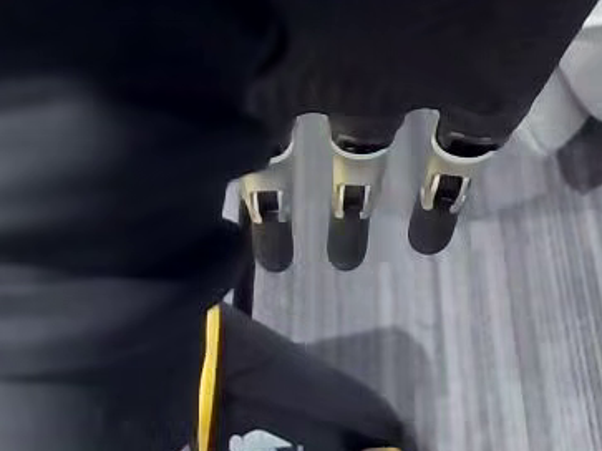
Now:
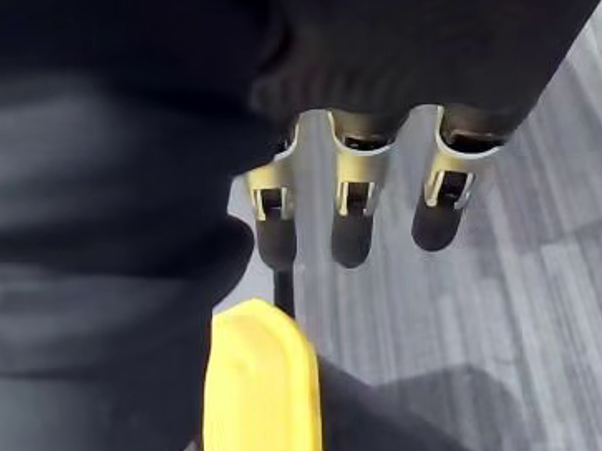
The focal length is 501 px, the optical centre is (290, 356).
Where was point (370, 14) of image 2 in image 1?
on the gripper
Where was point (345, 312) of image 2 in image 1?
[300, 271]
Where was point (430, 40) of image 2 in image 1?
on the gripper
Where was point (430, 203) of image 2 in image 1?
on the gripper
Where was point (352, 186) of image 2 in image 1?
on the gripper
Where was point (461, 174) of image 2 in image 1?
on the gripper
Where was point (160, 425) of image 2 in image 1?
on the gripper
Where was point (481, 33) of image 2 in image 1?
on the gripper
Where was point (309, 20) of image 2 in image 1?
on the gripper
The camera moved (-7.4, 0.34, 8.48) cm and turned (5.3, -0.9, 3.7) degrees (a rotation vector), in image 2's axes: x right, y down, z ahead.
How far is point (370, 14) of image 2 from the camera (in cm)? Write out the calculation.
Same point in image 1: it moves with the camera, so can't triangulate
Depth ≈ 6.4 cm
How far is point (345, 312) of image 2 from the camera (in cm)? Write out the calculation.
Same point in image 1: (300, 271)
Lens distortion: small
Without the rotation = (300, 271) rotated by (-5.3, 0.9, -3.7) degrees = (304, 317)
Parallax in x = 304 − 345 = -41 px
Pixels from centre = 304 − 290 = 14 px
Depth = (focal length × move right − pixels from centre × move ahead) ÷ parallax = (501 × (-7.4) − 14 × 8.48) ÷ (-41) = (-3707.4 − 118.72) ÷ (-41) = -3826.12 ÷ (-41) = 93.3 cm
